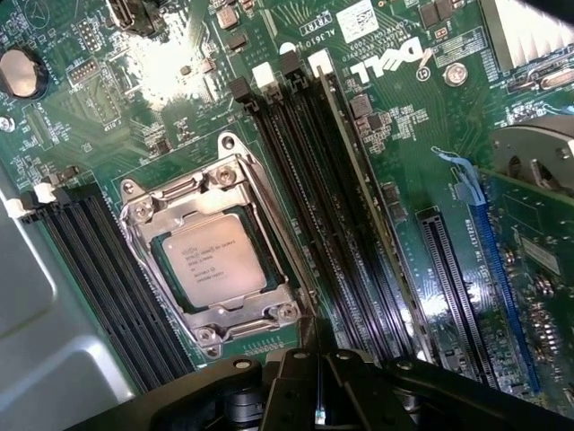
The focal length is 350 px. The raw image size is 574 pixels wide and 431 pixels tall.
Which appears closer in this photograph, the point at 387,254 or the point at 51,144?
the point at 387,254

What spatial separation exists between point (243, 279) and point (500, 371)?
127 millimetres

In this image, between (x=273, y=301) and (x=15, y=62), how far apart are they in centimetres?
16.1

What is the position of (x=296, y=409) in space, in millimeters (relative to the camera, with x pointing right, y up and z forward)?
(2, -42, 77)

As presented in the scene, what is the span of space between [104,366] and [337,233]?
0.519 feet

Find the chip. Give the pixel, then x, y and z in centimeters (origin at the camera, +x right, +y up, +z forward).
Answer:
(215,259), at (-3.3, -1.9, 16.4)

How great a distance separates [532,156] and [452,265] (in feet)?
0.21

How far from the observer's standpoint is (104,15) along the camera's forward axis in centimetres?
15.1

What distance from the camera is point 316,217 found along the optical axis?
6.11 inches

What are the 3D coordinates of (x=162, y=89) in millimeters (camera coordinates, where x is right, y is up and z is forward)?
(-54, 57, 155)

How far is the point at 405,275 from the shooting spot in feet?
0.51

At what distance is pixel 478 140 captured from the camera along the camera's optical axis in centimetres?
13.7

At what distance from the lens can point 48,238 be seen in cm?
18.7

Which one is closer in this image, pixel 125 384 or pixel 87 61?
pixel 87 61

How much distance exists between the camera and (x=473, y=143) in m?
0.14

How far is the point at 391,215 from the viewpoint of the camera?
0.15m

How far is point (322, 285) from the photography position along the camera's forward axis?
16.5 centimetres

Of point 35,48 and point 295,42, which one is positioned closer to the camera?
point 295,42
